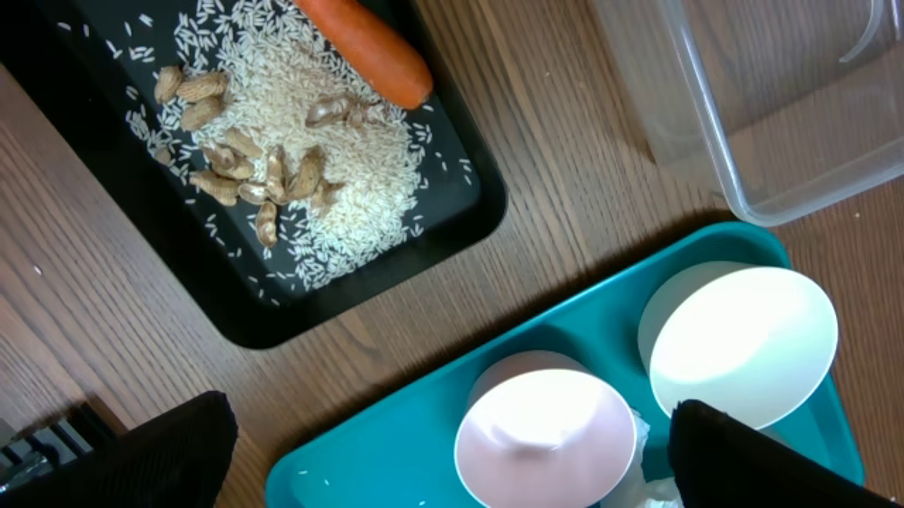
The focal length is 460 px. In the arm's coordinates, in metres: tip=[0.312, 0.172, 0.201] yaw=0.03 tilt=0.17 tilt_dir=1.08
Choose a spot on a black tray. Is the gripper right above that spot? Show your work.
Black tray: at (64, 68)
Going straight down, the gripper lands at: (425, 208)
Error right in the picture ≈ -0.195 m
Error up in the picture ≈ 0.080 m
Picture right, in the arm's axes = (cos(yaw), sin(yaw)) = (cos(0.03), sin(0.03)) = (1.000, 0.030)
Picture up, in the arm's axes = (-sin(yaw), cos(yaw)) = (-0.030, 1.000)
Move = error right × picture right + error up × picture up = -0.195 × (1.000, 0.030) + 0.080 × (-0.030, 1.000) = (-0.197, 0.074) m
Target = tip + move = (0.312, 0.172) + (-0.197, 0.074) = (0.115, 0.246) m
Distance to move = √((-0.197)² + 0.074²) = 0.210 m
Lined up (within 0.02 m)? 0.210 ≥ 0.02, so no
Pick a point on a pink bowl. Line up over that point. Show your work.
Pink bowl: at (547, 435)
Going straight down, the gripper lands at: (425, 208)
Error right in the picture ≈ 0.091 m
Error up in the picture ≈ -0.175 m
Picture right, in the arm's axes = (cos(yaw), sin(yaw)) = (cos(0.03), sin(0.03)) = (1.000, 0.030)
Picture up, in the arm's axes = (-sin(yaw), cos(yaw)) = (-0.030, 1.000)
Move = error right × picture right + error up × picture up = 0.091 × (1.000, 0.030) + (-0.175) × (-0.030, 1.000) = (0.096, -0.172) m
Target = tip + move = (0.312, 0.172) + (0.096, -0.172) = (0.408, 0.000) m
Distance to move = √(0.096² + (-0.172)²) = 0.197 m
Lined up before moving (within 0.02 m)? 0.197 ≥ 0.02, so no
